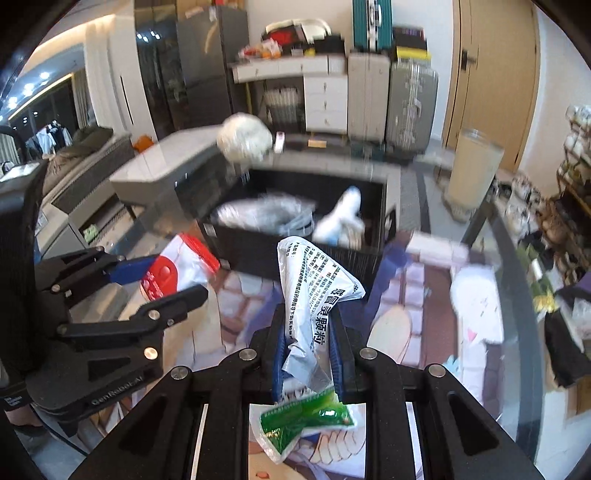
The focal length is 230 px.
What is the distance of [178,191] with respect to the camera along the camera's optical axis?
40.7 centimetres

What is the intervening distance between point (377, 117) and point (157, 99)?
244.7cm

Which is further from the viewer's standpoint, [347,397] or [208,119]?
[208,119]

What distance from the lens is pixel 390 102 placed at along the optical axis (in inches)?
49.40

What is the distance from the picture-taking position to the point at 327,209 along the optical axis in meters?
0.28

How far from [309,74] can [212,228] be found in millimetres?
1710

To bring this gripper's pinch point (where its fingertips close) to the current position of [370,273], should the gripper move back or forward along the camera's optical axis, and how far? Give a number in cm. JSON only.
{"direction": "forward", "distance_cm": 5.4}

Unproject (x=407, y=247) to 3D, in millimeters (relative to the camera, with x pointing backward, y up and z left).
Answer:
(-266, 10, -127)

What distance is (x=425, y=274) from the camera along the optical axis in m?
0.24

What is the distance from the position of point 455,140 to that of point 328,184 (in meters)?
2.15

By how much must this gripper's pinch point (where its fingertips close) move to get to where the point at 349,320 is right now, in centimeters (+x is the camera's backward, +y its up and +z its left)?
(-7.7, -2.5, -4.0)

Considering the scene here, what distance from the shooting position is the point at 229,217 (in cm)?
20.4

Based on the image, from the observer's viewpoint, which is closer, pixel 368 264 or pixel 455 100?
pixel 368 264

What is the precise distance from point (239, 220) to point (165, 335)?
0.479ft

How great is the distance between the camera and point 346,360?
75 mm

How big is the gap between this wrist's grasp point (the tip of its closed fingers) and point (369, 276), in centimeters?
7.9

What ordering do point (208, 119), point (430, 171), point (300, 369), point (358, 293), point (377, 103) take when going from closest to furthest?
point (300, 369)
point (358, 293)
point (430, 171)
point (377, 103)
point (208, 119)

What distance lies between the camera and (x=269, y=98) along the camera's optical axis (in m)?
1.60

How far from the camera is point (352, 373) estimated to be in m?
0.07

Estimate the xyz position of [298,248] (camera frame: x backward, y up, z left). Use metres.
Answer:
(-0.131, 0.004, 0.005)

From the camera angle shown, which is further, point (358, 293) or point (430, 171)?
point (430, 171)

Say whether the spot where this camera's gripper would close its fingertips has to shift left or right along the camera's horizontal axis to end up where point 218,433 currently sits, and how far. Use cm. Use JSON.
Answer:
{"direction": "left", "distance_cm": 2.4}

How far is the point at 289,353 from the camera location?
10.0 centimetres

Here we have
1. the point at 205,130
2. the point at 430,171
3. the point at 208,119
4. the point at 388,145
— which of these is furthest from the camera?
the point at 208,119

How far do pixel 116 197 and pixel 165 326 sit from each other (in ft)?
6.09

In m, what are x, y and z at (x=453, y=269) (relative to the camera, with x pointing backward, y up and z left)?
(-0.239, -0.017, -0.181)

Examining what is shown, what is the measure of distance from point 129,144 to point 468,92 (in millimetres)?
2838
